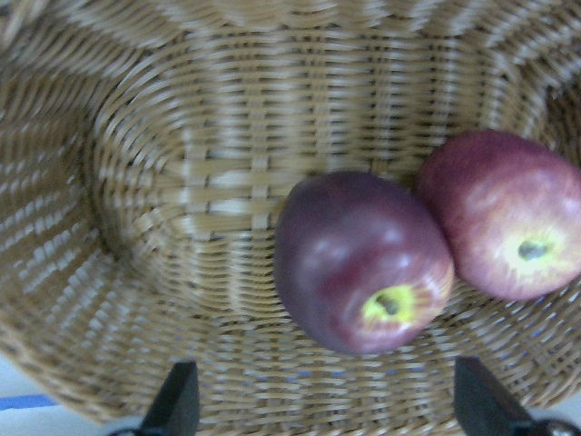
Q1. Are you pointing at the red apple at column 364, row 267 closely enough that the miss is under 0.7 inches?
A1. Nope.

